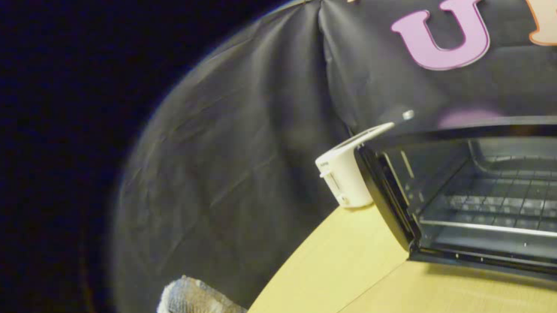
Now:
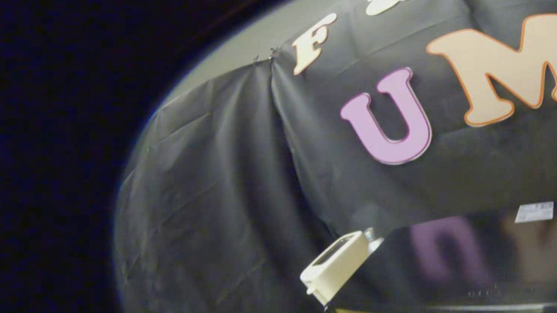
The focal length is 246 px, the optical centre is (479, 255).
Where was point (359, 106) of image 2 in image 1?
[415, 21]
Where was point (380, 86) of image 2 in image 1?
[443, 5]
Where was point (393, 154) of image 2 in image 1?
[441, 60]
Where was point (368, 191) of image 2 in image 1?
[403, 96]
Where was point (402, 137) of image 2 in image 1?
[455, 46]
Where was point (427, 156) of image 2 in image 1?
[479, 64]
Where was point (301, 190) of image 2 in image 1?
[327, 96]
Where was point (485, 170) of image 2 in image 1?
[538, 85]
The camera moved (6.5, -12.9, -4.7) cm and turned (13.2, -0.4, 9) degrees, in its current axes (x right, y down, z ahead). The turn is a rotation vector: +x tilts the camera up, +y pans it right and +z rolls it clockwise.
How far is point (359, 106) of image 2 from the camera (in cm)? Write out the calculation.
Match in image 1: (415, 21)
Lens distortion: too large to triangulate
Depth: about 53.0 cm
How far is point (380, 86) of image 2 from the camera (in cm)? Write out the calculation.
Match in image 1: (443, 5)
Lens distortion: too large to triangulate
Depth: about 47.4 cm
